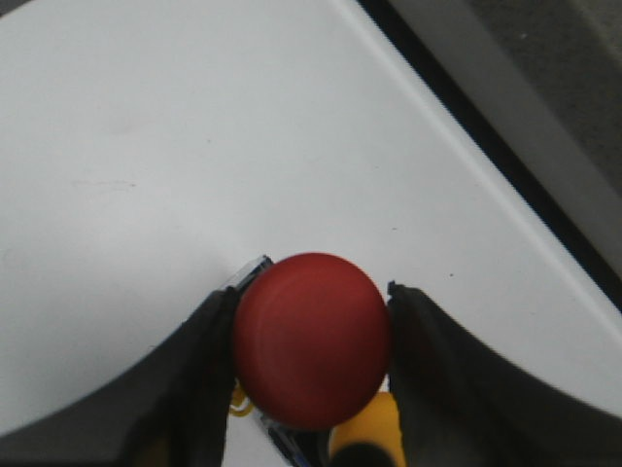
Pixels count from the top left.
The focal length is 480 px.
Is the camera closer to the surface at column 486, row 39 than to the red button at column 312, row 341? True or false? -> false
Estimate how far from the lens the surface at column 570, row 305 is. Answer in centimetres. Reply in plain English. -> Approximately 30.3 cm.
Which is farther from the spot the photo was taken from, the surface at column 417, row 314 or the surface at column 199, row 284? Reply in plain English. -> That would be the surface at column 199, row 284.
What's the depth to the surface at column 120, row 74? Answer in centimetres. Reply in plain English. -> It's 22.3 cm away.
